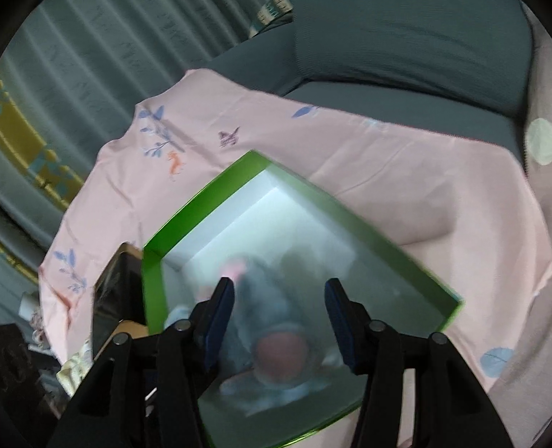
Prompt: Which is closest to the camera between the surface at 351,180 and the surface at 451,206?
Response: The surface at 451,206

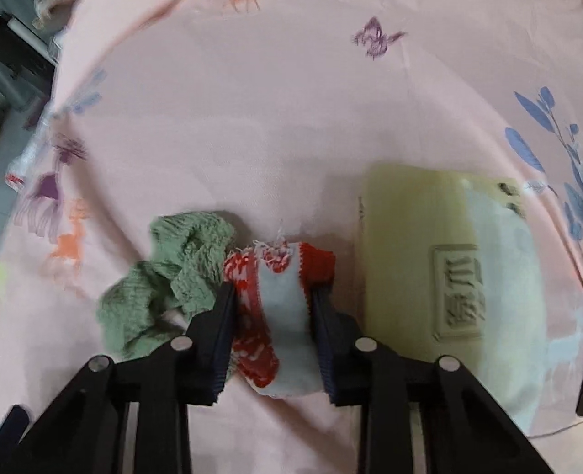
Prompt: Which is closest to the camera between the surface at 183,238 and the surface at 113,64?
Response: The surface at 183,238

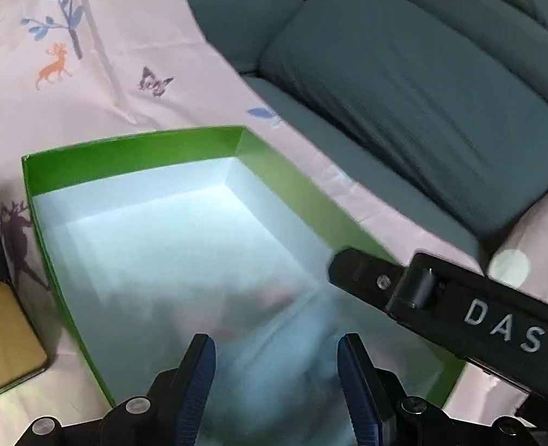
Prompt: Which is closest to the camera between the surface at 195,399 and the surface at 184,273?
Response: The surface at 195,399

